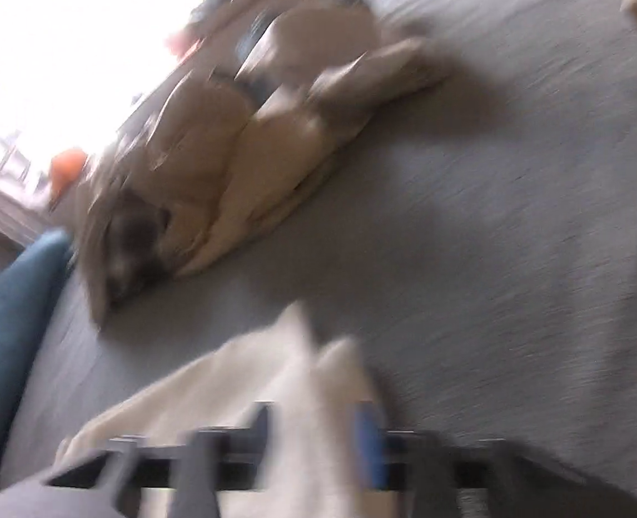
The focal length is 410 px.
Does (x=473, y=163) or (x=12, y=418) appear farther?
(x=12, y=418)

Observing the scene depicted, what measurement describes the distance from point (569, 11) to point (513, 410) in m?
0.415

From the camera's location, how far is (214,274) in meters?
0.418

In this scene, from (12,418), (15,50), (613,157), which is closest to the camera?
(613,157)

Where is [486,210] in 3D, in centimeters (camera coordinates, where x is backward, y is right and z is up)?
(-24.4, 10.5, 3.3)

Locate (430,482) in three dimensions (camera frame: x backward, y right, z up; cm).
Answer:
(-6.7, 2.1, -4.1)

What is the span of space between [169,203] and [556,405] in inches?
15.23

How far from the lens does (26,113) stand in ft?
6.542

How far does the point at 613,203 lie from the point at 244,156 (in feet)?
1.036

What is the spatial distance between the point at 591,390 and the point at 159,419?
29.9 centimetres

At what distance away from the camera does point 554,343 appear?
0.168 metres

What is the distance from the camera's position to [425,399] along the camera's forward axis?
195 mm

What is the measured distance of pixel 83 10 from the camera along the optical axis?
1790 mm

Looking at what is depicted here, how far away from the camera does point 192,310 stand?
0.402 metres

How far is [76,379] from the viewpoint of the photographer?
0.527 meters

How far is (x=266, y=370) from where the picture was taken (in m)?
0.232

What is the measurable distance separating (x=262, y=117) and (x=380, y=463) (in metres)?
0.375

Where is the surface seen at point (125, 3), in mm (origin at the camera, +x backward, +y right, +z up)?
(-1854, -1078, 1505)

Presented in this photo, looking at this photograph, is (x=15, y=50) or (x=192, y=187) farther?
(x=15, y=50)

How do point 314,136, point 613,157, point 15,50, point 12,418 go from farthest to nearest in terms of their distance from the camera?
point 15,50 → point 12,418 → point 314,136 → point 613,157

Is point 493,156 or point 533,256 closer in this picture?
point 533,256

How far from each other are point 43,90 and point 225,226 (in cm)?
245.0

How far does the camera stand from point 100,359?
0.497 meters
